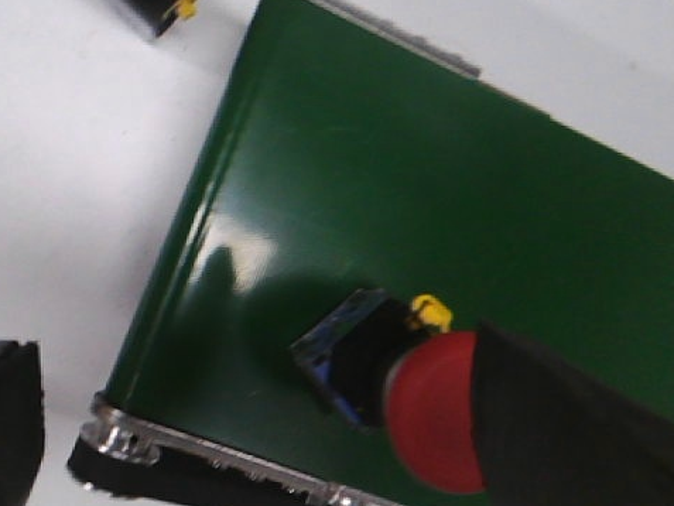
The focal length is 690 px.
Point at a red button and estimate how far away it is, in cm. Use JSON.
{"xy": [426, 389], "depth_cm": 15.9}
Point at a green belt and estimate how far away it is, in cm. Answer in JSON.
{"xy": [426, 185], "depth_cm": 24.0}
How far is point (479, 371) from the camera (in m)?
0.114
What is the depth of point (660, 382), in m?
0.265
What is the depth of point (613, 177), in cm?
25.7
